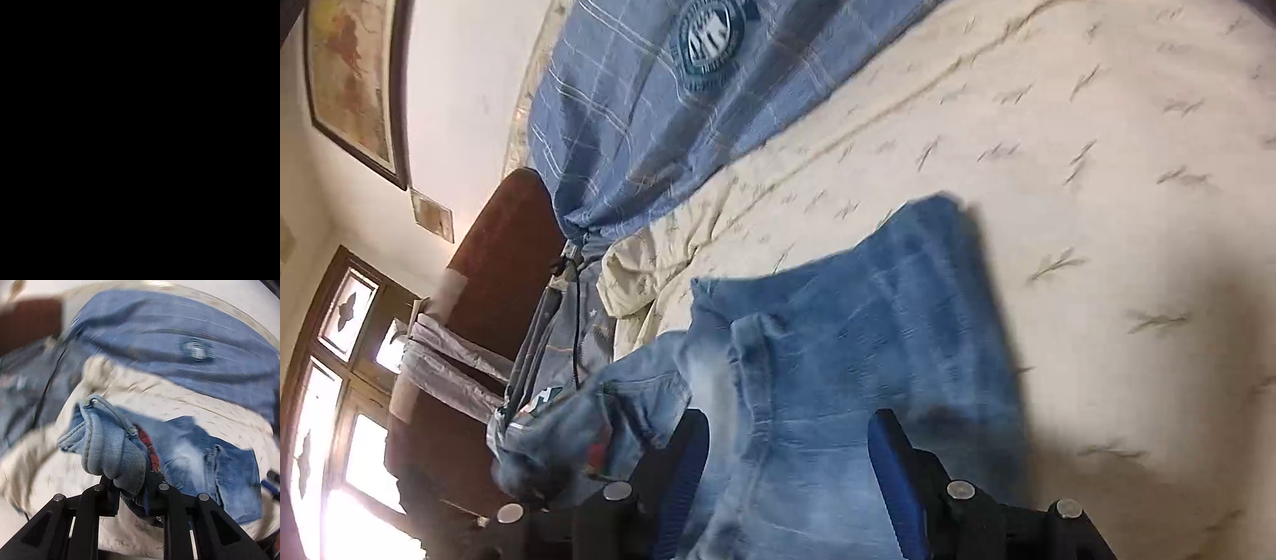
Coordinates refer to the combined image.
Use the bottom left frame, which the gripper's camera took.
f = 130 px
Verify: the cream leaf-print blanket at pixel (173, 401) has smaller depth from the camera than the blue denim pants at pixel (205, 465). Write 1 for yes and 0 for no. 0
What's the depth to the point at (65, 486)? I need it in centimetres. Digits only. 16.3
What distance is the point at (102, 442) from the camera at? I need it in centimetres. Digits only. 7.0
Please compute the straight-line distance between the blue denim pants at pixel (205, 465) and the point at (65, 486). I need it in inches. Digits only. 9.8
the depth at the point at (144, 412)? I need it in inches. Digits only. 12.9
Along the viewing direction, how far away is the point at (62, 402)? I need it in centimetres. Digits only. 29.3
